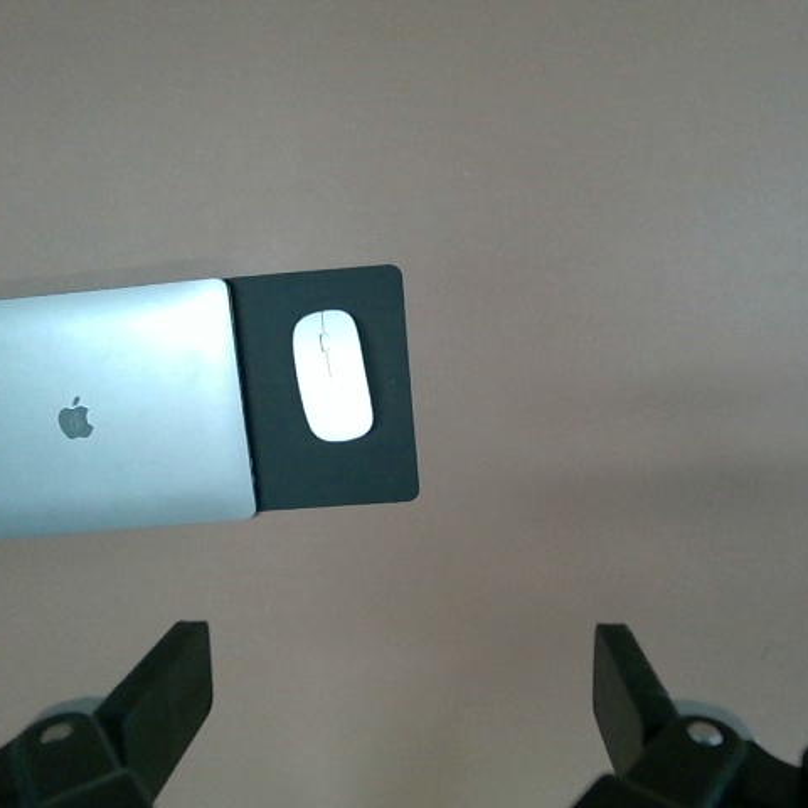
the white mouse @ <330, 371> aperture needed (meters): 0.058
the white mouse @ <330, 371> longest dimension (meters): 0.114
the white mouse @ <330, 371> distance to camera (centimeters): 55.9
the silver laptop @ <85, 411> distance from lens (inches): 22.5
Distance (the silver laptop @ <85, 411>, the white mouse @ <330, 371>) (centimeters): 22.2
